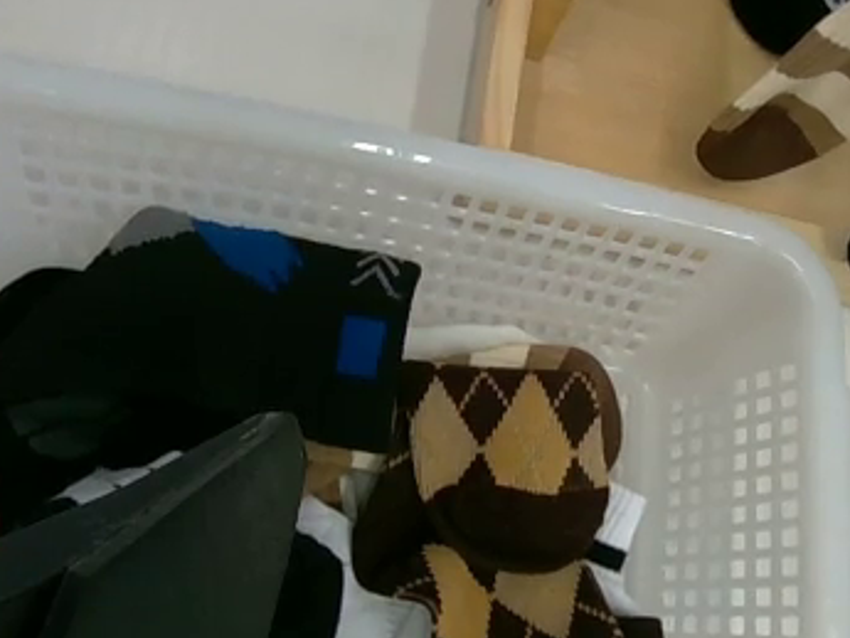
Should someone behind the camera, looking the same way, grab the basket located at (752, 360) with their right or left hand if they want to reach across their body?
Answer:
left
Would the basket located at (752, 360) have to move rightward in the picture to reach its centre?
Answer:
no
